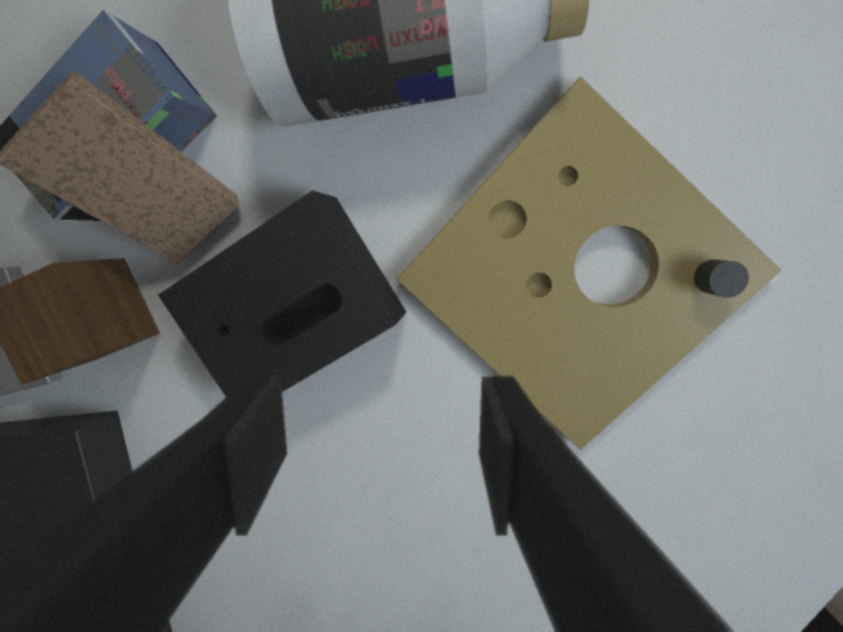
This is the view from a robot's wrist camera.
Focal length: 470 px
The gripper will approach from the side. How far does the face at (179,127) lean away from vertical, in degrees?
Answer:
0
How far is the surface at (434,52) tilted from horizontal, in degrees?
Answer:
44
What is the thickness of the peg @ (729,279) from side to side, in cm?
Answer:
1.5
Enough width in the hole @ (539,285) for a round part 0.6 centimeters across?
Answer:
yep
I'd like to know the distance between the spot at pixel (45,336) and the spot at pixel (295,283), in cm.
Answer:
11.4
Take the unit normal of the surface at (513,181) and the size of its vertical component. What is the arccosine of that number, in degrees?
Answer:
0
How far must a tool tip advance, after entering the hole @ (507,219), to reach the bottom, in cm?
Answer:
0.5
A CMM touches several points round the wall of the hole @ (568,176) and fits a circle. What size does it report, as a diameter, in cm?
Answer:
0.8
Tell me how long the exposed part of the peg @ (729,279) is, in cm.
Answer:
1.4
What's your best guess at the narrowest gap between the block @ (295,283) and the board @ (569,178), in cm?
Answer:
0.5
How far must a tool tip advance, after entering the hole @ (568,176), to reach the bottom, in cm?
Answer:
0.5
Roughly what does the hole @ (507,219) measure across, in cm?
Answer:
1.7
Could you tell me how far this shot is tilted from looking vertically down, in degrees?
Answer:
11
